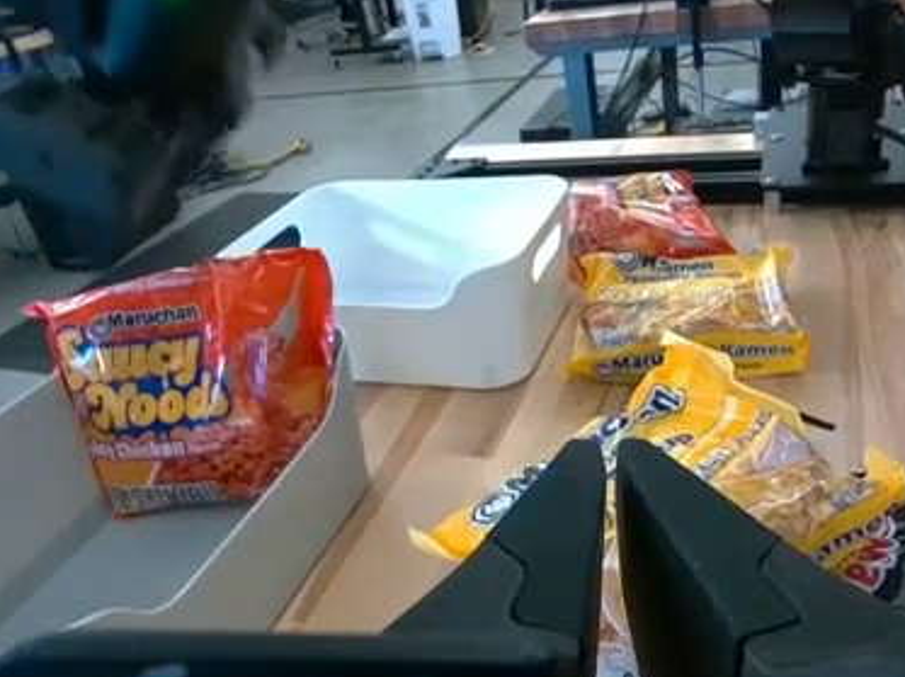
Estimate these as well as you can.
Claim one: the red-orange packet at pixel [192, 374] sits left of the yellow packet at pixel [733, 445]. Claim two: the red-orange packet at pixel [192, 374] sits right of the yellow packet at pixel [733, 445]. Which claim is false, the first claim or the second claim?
the second claim
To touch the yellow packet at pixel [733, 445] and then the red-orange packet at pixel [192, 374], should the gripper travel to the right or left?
left
